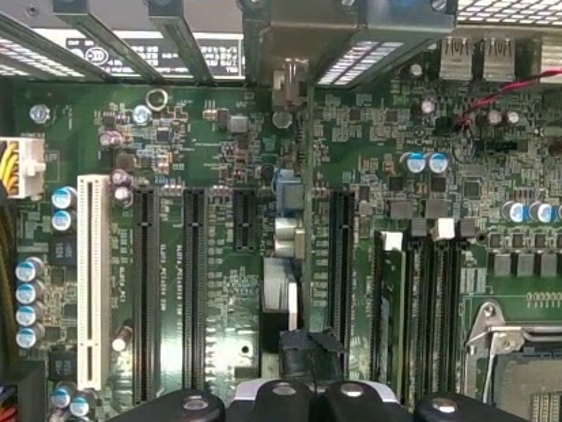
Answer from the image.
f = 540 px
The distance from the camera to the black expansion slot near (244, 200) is twenty-three centimetres.
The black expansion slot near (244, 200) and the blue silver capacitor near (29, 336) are ten centimetres apart.
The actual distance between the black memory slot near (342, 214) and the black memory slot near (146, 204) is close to eight centimetres.
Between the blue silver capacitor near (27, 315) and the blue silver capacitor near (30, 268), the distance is two centimetres.
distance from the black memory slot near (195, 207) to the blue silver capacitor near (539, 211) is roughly fifteen centimetres
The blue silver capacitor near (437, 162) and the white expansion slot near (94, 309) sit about fifteen centimetres from each other.
